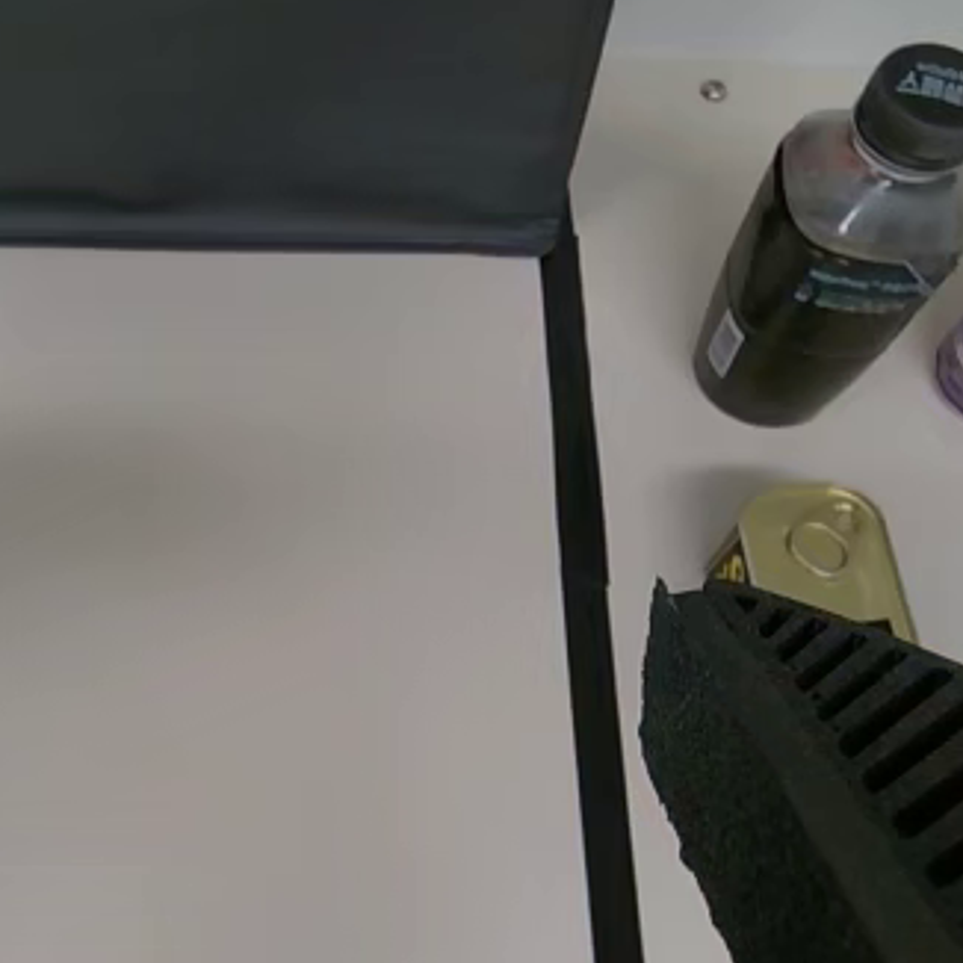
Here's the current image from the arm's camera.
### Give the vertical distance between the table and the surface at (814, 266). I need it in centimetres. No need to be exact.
Roughly 11 centimeters.

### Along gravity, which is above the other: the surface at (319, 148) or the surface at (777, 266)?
The surface at (777, 266).

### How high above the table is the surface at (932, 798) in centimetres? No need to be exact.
Roughly 36 centimeters.

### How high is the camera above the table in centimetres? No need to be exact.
Roughly 44 centimeters.

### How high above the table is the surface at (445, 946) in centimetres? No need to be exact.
Roughly 0 centimeters.

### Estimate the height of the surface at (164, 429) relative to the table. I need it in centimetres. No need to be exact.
Roughly 0 centimeters.

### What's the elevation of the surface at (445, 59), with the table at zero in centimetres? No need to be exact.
Roughly 11 centimeters.

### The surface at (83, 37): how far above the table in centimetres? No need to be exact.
Roughly 12 centimeters.

